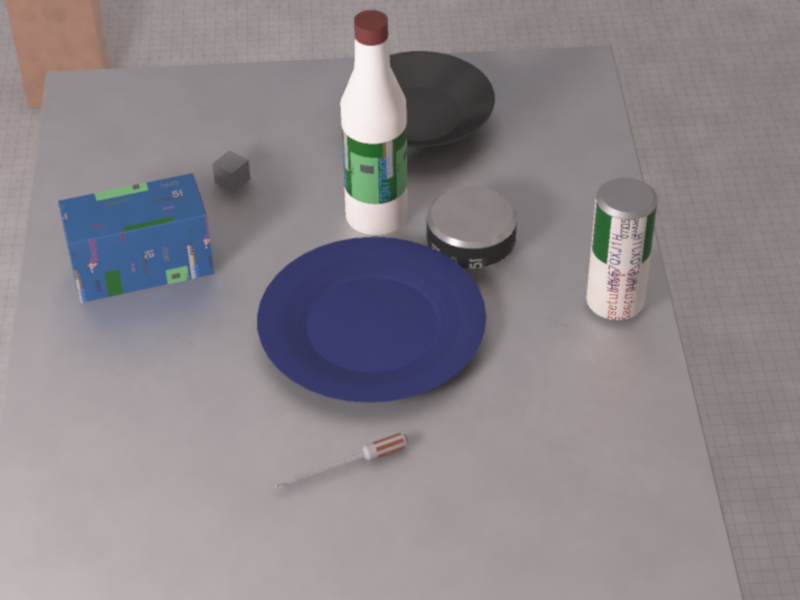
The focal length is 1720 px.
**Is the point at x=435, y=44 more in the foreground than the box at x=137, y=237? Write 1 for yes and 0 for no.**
0

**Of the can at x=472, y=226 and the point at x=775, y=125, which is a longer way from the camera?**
the point at x=775, y=125

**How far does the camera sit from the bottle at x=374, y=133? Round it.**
1.6 m

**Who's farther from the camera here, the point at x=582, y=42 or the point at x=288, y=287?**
the point at x=582, y=42

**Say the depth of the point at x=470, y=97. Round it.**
1.8 m

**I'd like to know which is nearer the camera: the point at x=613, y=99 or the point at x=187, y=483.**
the point at x=187, y=483

